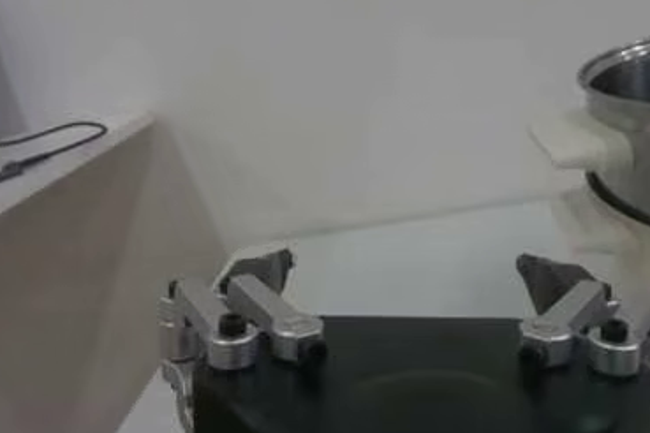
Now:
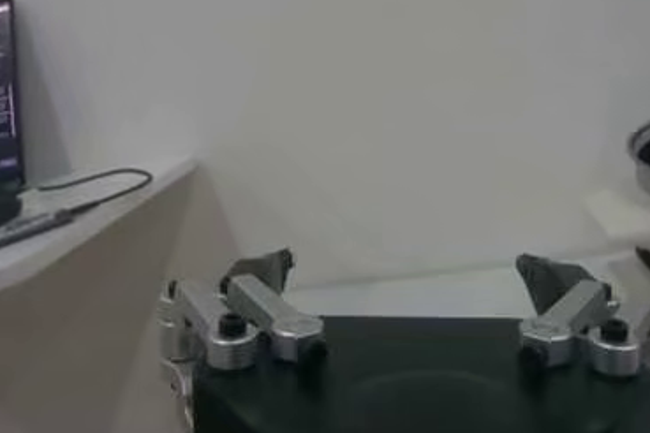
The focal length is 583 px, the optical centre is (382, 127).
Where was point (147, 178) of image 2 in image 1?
[101, 130]
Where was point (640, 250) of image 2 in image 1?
[589, 177]
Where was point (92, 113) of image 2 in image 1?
[45, 68]
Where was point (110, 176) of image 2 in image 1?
[63, 130]
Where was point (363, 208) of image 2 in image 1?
[328, 157]
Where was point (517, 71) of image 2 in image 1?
[478, 13]
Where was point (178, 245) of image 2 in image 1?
[142, 201]
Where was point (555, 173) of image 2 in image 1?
[518, 116]
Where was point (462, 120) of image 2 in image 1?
[424, 65]
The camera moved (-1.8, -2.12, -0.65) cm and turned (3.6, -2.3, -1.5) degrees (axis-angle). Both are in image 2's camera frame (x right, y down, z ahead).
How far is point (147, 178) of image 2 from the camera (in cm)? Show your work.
In image 1: (101, 130)
Lens distortion: small
Without the rotation = (101, 130) rotated by (-3.6, 2.3, 1.5) degrees = (128, 159)
Shift in x = 128 − 147 = -19 px
Pixels from centre = 128 − 382 = -254 px
Depth = (focal length × move right − pixels from centre × move ahead) ÷ shift = (583 × (-1.8) − (-254) × (-0.65)) ÷ (-19) = (-1049.4 − 165.1) ÷ (-19) = -1214.5 ÷ (-19) = 63.9 cm
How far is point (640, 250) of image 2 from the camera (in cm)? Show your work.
In image 1: (589, 177)
Lens distortion: small
Without the rotation = (589, 177) rotated by (-3.6, 2.3, 1.5) degrees = (616, 221)
Shift in y = 221 − 250 = -29 px
Pixels from centre = 221 − 127 = 94 px
Depth = (focal length × move down − pixels from centre × move ahead) ÷ shift = (583 × (-2.12) − 94 × (-0.65)) ÷ (-29) = (-1235.96 − (-61.1)) ÷ (-29) = -1174.86 ÷ (-29) = 40.5 cm
